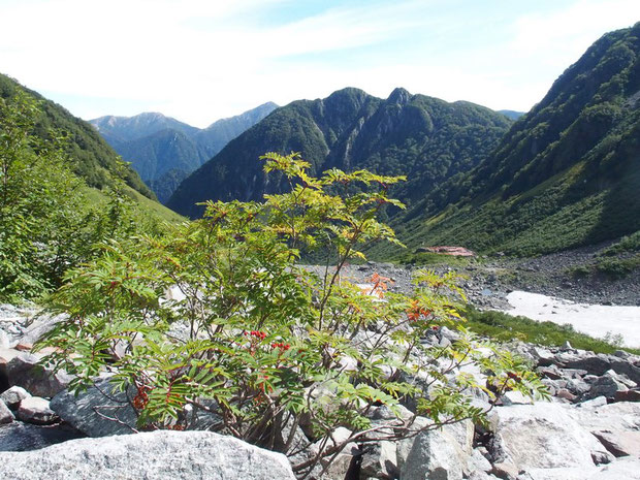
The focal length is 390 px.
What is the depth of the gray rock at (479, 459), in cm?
476.2
